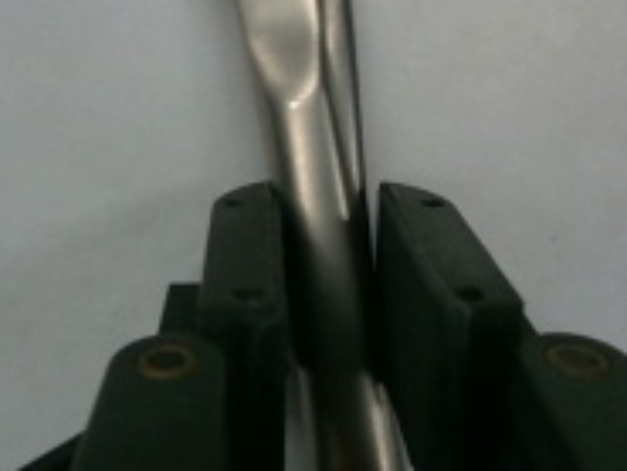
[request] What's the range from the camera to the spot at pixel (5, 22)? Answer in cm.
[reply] 10.5 cm.
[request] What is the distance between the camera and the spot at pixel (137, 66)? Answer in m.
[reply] 0.108 m.
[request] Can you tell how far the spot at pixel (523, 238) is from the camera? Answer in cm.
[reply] 11.6 cm.
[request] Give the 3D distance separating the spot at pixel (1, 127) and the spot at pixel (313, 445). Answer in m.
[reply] 0.063 m.
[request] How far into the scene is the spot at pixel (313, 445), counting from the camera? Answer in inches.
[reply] 3.6 in.
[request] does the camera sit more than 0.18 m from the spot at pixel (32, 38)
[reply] Nope.
